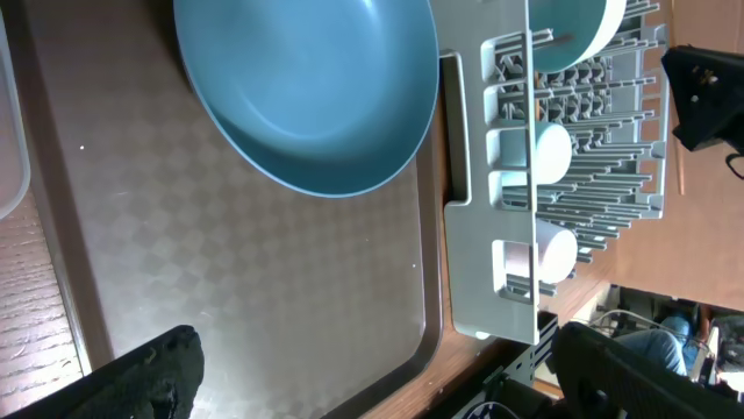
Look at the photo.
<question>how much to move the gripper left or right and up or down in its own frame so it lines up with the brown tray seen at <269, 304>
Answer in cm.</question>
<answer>The gripper should go 7.9 cm to the left and 11.7 cm down.</answer>
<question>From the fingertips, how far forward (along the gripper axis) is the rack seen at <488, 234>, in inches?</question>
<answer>Something like 10.4 in.</answer>
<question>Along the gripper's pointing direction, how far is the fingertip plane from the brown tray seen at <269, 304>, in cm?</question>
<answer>Approx. 15.3 cm.</answer>
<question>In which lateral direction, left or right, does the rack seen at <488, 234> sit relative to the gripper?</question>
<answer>Looks like right.</answer>
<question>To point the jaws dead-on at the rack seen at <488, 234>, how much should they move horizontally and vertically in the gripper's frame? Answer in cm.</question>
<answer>The alignment correction needed for the rack seen at <488, 234> in the gripper frame is 11.7 cm to the right and 12.0 cm down.</answer>
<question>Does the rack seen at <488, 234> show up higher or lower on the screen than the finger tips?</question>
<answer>The rack seen at <488, 234> is higher in the picture.</answer>
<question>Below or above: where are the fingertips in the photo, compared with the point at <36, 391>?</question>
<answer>In the photo, the fingertips are above the point at <36, 391>.</answer>
